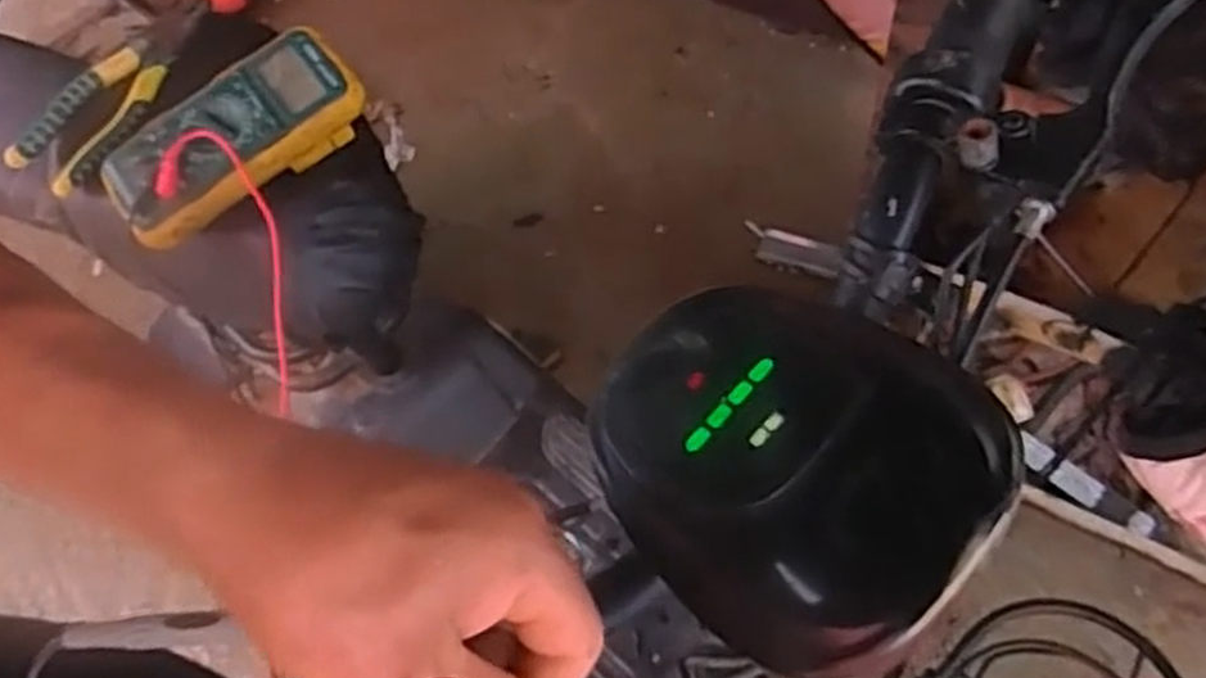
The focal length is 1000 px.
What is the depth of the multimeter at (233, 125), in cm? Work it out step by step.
Endpoints: (122, 219), (352, 70)
True span ≈ 20.2 cm
Span in pixels = √((352 − 122)² + (219 − 70)²) = 274 px
Depth = focal length × true span ÷ span in pixels = 1000 × 20.2 ÷ 274 = 73.7 cm
